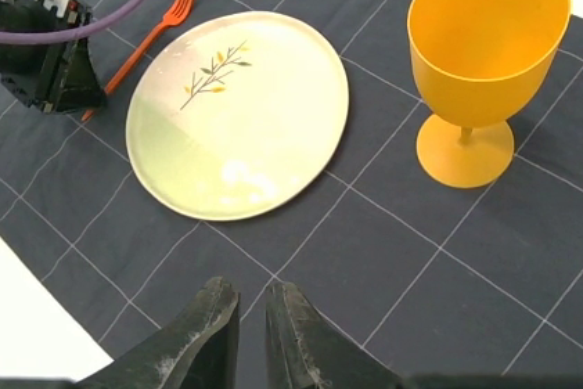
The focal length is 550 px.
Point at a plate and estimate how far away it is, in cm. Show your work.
Location: (240, 108)
Edge pixels: (156, 197), (318, 34)
Size in the image = √((318 − 156)² + (197 − 34)²) = 230 px
Actual size ≈ 20.9 cm
Depth = focal length × actual size ÷ size in the image = 550 × 20.9 ÷ 230 = 50.0 cm
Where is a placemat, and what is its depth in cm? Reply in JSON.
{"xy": [565, 267], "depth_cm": 38.8}
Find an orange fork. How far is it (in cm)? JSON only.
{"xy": [177, 11], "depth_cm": 55.8}
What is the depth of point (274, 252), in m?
0.451
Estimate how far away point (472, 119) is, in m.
0.331
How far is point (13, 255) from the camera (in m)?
0.523
